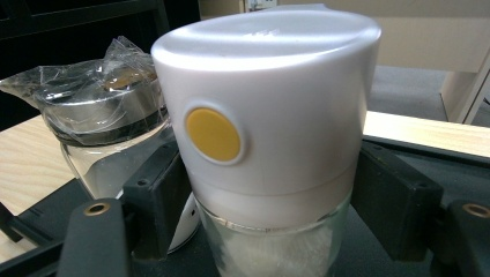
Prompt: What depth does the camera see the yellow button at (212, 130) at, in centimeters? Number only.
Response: 4.6

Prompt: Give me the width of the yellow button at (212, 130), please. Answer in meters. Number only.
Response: 0.012

